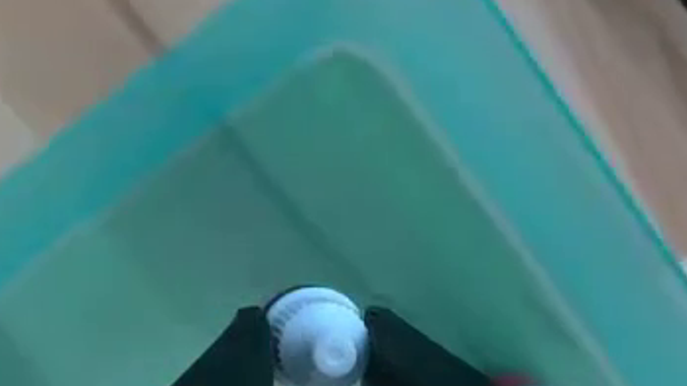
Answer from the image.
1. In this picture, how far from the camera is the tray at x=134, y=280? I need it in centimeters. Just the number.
19.3
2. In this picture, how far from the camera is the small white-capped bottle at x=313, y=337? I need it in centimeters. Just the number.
9.8
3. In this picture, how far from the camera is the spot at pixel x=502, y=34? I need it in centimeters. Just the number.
20.4
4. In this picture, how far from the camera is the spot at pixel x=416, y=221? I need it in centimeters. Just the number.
20.0
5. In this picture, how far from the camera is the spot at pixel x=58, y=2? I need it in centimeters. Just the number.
19.4
